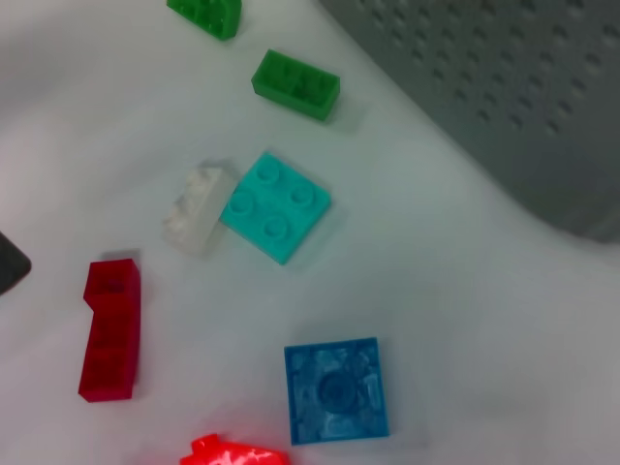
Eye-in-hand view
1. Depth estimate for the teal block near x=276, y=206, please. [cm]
21.9 cm
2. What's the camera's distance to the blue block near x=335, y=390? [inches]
7.6 in
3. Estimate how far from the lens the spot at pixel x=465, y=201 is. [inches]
8.8 in
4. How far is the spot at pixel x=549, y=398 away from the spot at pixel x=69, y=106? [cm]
21.8 cm
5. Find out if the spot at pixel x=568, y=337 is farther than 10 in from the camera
no
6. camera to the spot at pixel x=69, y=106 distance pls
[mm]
249 mm
